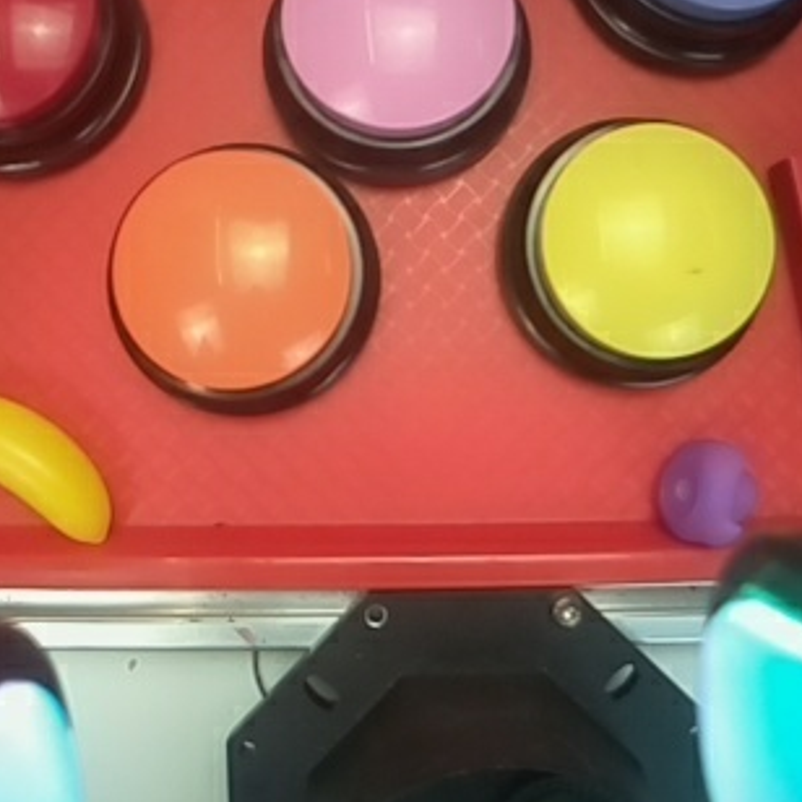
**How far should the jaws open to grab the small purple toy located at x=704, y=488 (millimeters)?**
30 mm

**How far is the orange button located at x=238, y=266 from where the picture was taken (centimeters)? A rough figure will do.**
25 cm

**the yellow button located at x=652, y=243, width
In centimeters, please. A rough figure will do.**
7 cm

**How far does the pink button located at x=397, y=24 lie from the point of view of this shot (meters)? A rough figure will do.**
0.26 m

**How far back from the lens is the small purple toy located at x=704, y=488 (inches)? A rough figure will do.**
10 in

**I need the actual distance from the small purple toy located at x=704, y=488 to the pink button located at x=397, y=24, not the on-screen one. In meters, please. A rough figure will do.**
0.17 m

